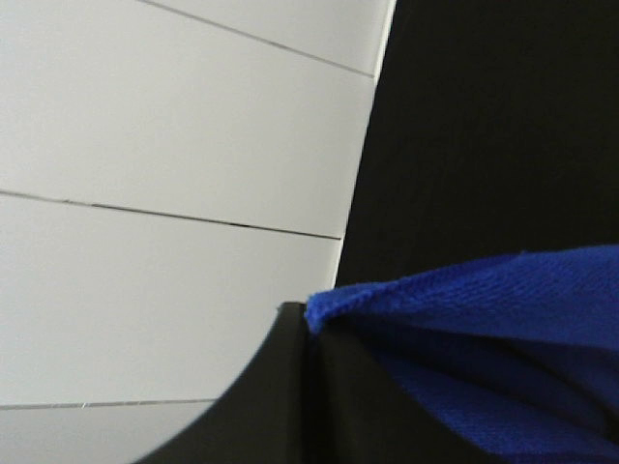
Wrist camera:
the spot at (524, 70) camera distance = 0.76 meters
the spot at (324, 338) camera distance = 0.10 meters
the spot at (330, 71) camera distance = 1.07 meters
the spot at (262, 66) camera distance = 1.01 meters
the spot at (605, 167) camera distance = 0.62 meters
